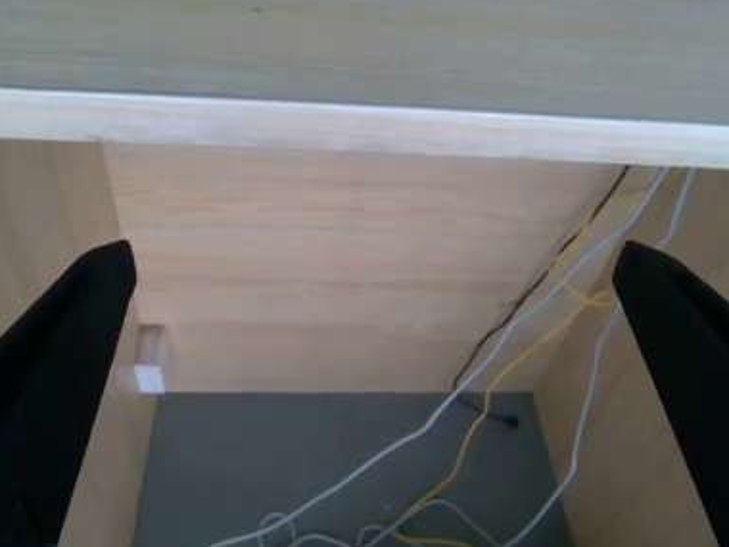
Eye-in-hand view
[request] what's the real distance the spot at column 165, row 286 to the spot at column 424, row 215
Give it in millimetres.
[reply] ~403 mm
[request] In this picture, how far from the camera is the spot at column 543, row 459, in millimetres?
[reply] ~1166 mm
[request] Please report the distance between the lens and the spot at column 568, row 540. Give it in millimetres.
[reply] ~1087 mm
